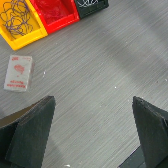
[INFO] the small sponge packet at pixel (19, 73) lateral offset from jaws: left 23.2 centimetres
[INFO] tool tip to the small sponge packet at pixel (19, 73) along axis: 22.0 centimetres
